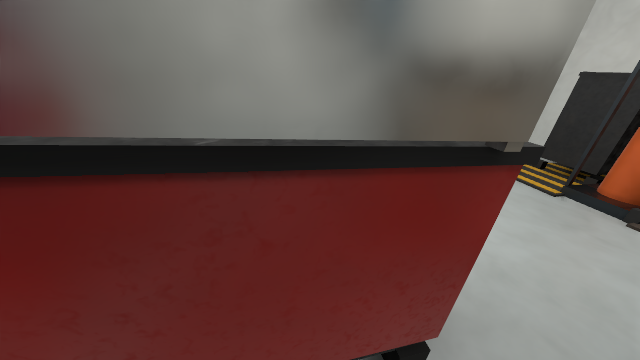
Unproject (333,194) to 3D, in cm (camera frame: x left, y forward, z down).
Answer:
(-2.5, 41.6, 2.7)

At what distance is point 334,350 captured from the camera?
64.9 cm

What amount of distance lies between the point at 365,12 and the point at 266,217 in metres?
0.328

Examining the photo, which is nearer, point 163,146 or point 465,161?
point 163,146

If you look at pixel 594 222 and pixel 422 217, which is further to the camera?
pixel 594 222

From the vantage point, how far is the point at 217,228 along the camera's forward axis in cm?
38.7

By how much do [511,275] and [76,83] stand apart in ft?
6.031

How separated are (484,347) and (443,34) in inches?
47.28

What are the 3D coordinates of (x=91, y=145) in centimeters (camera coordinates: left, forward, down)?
(28.0, 27.8, -4.2)

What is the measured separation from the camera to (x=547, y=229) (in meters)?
1.775

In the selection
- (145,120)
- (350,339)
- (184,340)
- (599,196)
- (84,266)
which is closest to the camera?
(145,120)

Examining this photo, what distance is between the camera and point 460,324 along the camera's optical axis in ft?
3.326

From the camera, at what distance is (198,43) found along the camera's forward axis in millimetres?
233

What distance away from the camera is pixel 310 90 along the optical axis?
0.918ft

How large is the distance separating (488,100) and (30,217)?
678mm

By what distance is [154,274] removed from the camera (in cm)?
39.6

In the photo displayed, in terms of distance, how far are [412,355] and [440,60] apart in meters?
0.894

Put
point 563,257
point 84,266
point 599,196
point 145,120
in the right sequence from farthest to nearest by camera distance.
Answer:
point 599,196 > point 563,257 > point 84,266 > point 145,120

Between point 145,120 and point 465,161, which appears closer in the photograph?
point 145,120

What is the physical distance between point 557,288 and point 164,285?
1.835 metres

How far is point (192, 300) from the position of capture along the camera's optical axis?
44.2cm

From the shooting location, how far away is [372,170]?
1.357 ft

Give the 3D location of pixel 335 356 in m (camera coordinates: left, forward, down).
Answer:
(-0.045, 0.665, 0.516)
